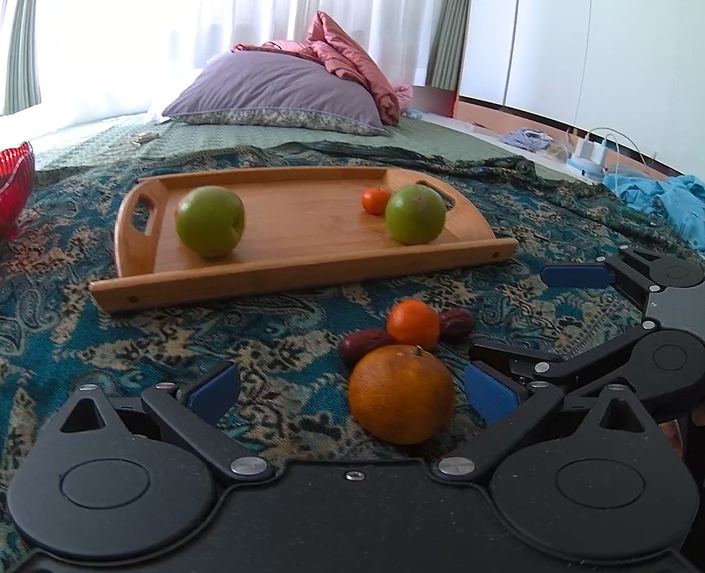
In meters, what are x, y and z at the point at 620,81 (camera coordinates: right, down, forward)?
(0.951, -0.719, 0.818)

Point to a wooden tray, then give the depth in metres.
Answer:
[309, 263], 0.252 metres

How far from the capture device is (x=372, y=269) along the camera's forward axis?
0.278 meters

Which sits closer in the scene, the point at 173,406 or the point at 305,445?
the point at 173,406

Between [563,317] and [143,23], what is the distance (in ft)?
6.045

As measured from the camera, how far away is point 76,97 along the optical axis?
1.101m

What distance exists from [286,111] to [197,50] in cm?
87.2

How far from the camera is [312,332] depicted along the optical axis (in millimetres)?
227

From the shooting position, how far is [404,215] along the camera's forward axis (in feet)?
1.010

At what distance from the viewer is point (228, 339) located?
210 mm

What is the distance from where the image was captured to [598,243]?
430 mm

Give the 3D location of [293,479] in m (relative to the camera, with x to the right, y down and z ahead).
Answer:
(-0.011, 0.036, 0.058)

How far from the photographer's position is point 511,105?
1307 millimetres

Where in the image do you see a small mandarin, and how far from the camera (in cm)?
(376,200), 37.4 cm

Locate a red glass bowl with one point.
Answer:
(6, 202)

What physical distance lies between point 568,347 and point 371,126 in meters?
0.847

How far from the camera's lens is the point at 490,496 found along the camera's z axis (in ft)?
0.169

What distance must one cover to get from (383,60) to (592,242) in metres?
1.596

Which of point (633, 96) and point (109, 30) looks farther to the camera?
point (109, 30)
